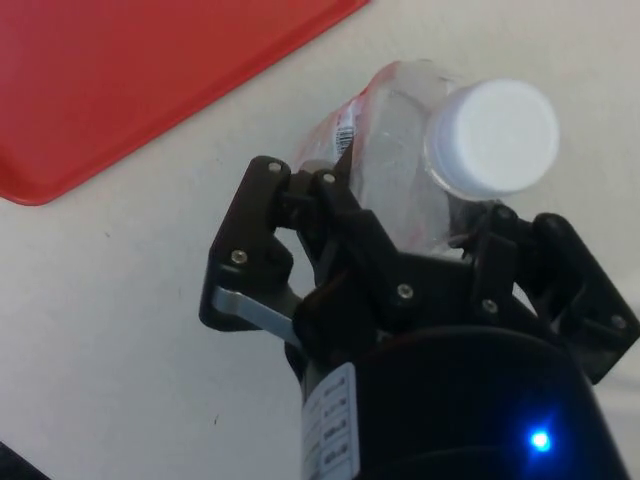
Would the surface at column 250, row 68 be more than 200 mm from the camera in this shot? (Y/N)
Y.
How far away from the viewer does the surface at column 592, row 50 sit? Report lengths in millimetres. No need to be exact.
448 mm.
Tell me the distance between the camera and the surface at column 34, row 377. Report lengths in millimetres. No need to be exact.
629 mm.
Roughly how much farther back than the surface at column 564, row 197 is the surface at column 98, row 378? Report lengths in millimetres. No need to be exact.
117 mm.
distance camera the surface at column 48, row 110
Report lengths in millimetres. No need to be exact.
473 mm.
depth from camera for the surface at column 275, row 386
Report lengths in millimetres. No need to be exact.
637 mm.
